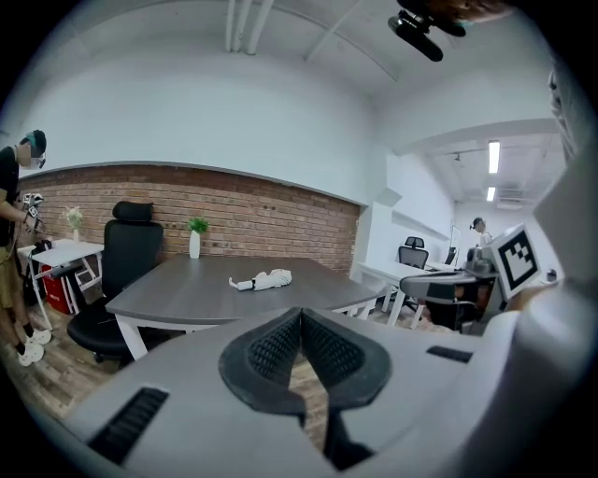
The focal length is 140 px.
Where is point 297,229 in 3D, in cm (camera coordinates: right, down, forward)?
(-1.7, -8.4, 136.7)

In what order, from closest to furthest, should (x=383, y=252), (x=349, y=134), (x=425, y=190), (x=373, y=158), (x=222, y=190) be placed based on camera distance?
(x=222, y=190) → (x=349, y=134) → (x=373, y=158) → (x=383, y=252) → (x=425, y=190)

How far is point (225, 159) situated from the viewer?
2.953 feet

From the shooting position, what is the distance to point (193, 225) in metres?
0.860

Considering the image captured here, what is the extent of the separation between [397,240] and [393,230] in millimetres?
250

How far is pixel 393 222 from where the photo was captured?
2100 millimetres

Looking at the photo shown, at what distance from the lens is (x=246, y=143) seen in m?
0.946

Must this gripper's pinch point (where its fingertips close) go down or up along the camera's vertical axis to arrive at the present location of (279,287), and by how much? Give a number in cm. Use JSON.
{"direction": "down", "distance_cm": 20.0}

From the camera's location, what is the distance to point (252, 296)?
1.835ft

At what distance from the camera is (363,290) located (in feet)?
2.477

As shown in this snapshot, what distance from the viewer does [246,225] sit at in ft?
3.783

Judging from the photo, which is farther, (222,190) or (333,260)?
(333,260)

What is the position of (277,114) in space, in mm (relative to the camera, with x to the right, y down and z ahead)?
(-198, -1102, 1009)

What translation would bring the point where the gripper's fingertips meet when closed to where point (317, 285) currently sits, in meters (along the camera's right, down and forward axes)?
(0.094, 0.218, 0.665)

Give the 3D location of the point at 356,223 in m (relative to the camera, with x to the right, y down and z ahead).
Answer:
(0.724, -0.181, 1.710)

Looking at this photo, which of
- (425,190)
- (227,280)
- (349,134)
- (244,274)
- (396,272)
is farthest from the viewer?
(425,190)

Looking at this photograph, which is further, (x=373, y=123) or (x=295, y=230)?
(x=373, y=123)

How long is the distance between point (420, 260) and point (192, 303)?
9.769ft

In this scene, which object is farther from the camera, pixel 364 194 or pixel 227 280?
pixel 364 194

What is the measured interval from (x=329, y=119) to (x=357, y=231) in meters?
1.366

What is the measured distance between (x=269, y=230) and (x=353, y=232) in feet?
3.465

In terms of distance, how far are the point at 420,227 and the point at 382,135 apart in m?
2.229

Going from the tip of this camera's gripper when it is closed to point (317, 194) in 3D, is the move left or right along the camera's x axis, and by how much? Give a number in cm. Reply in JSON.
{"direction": "right", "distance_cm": 17.7}

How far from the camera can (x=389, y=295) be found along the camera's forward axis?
183.5 centimetres

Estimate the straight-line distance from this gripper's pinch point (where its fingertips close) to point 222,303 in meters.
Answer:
0.498

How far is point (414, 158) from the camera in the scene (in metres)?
2.105

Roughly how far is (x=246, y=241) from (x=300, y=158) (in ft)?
2.863
